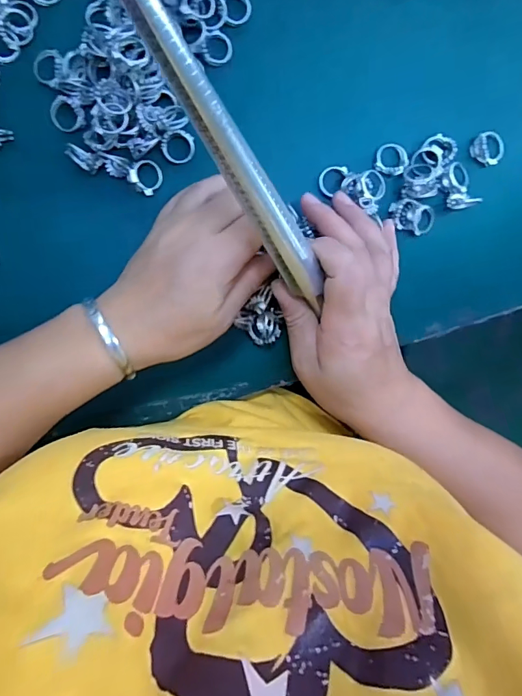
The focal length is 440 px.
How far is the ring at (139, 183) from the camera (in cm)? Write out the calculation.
Opposite edges: (133, 164), (158, 188)
Physical span ≈ 2.3 cm
Apparent span = √((158 - 133)² + (188 - 164)²) = 35 px
Depth = focal length · physical span / apparent span = 440 · 2.3 / 35 = 28.9 cm
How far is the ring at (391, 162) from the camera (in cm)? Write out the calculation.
Opposite edges: (374, 160), (409, 160)
Physical span ≈ 2.5 cm
Apparent span = 409 - 374 = 35 px
Depth = focal length · physical span / apparent span = 440 · 2.5 / 35 = 31.4 cm
